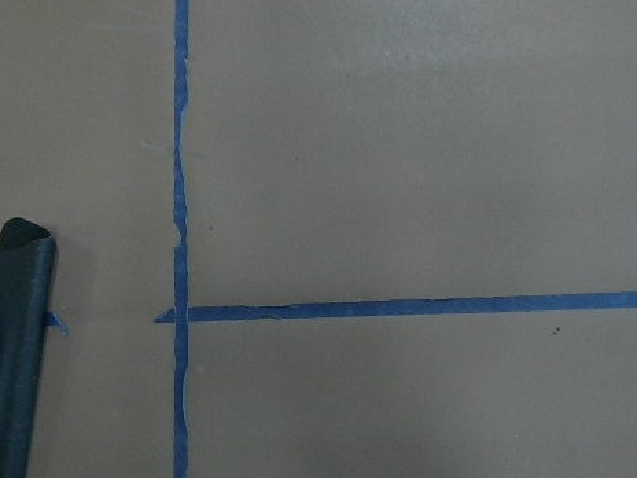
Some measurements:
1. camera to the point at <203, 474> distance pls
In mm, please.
Around 419 mm.
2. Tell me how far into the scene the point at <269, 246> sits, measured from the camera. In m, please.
Around 0.42 m.
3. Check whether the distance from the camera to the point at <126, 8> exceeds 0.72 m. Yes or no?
No.
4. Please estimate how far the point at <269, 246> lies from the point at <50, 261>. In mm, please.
Around 149 mm.
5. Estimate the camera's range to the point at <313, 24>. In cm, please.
Around 43 cm.
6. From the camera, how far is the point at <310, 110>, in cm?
Around 43 cm.
